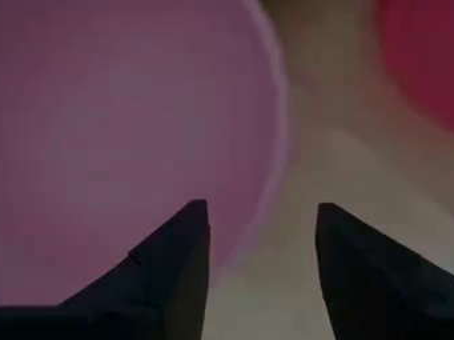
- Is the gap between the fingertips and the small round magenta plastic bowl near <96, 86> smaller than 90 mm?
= No.
